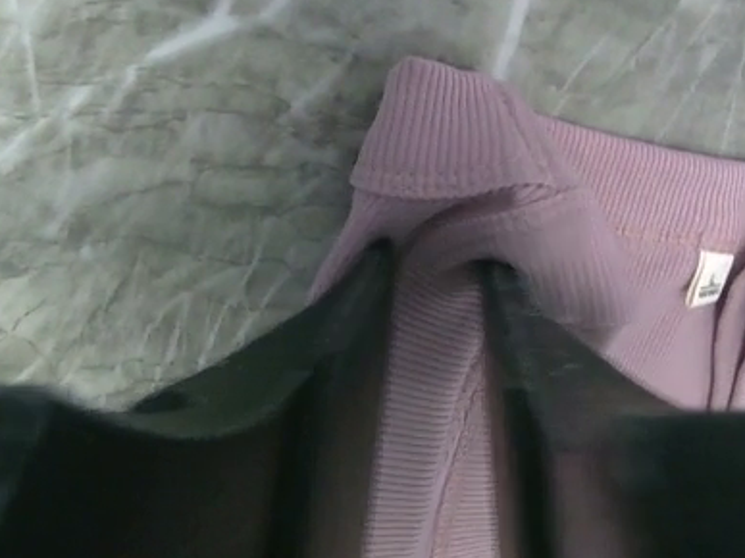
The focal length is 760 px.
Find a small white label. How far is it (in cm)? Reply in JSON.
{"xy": [709, 279], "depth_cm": 18.9}
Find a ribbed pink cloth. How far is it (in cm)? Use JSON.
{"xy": [464, 177], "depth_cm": 14.3}
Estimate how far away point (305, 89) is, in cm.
13.6
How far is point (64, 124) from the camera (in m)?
0.122
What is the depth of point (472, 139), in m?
0.142
